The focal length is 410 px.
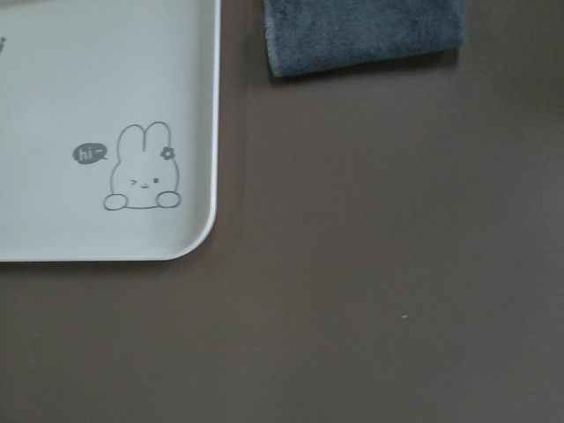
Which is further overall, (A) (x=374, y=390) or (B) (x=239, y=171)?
(B) (x=239, y=171)

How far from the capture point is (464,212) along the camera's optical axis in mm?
246

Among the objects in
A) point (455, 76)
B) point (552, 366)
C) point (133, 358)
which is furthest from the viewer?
point (133, 358)

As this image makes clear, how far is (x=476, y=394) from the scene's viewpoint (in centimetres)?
23.4

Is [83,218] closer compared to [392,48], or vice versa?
[392,48]

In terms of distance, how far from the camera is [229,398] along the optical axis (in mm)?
266

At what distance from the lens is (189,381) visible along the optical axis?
0.27 m

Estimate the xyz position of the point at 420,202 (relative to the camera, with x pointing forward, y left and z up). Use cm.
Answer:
(25.3, -8.5, 0.5)

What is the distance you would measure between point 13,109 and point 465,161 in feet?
1.14

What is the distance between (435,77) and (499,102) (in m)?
0.04

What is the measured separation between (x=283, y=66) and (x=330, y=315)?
0.17 m

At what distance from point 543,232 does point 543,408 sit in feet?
0.32

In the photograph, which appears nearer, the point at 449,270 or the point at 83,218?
the point at 449,270

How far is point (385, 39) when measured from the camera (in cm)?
26.2

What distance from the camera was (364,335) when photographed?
252 millimetres

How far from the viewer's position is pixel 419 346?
0.800 feet

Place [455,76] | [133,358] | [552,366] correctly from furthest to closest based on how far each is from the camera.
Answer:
[133,358] → [455,76] → [552,366]

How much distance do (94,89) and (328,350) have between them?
259 millimetres

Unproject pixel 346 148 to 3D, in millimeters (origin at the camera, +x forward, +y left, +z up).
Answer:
(267, -42, 40)

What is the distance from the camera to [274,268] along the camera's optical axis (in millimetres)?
269

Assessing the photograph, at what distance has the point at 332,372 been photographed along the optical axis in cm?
25.4

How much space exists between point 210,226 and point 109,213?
3.17 inches

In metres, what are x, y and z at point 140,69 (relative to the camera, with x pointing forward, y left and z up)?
(0.308, 0.108, 0.107)
